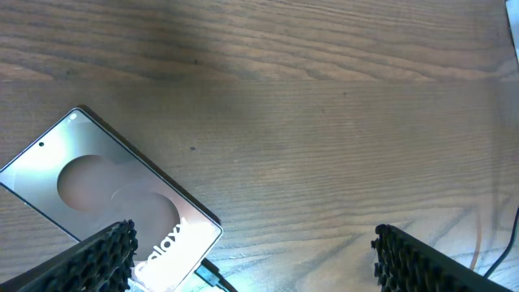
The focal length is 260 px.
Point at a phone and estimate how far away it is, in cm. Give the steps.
Position in the image: (79, 175)
Opposite edges: (36, 140), (195, 267)
Span in pixels = √((195 - 36)² + (267 - 140)²) = 203 px
Physical span ≈ 16.1 cm
Depth = focal length · physical span / span in pixels = 260 · 16.1 / 203 = 20.6 cm
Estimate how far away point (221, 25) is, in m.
0.274
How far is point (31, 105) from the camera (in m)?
0.210
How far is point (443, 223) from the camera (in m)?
0.346
